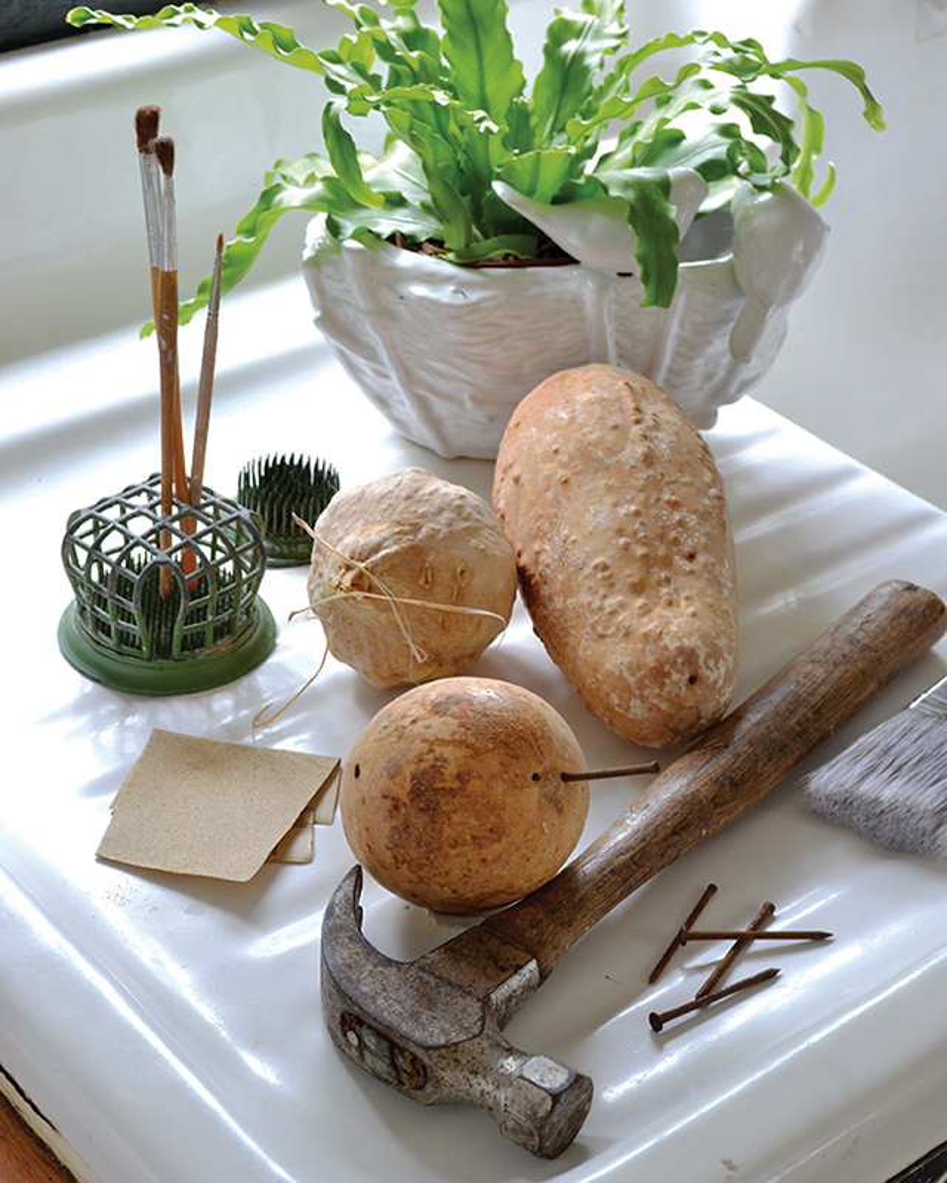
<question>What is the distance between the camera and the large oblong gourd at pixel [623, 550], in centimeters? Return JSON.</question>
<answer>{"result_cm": 86.4}</answer>
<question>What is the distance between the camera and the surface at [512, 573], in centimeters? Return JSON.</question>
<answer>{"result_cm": 88.4}</answer>
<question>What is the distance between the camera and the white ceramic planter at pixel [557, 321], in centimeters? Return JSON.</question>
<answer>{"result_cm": 97.8}</answer>
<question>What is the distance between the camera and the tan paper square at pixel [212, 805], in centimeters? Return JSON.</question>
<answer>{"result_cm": 83.0}</answer>
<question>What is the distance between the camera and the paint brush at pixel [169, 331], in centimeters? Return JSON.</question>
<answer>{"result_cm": 86.2}</answer>
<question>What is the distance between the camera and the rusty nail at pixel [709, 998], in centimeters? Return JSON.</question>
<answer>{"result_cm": 75.0}</answer>
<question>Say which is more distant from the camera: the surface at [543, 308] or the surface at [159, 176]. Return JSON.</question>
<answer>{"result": "surface at [543, 308]"}</answer>
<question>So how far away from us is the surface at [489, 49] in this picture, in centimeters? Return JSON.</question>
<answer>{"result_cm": 97.6}</answer>
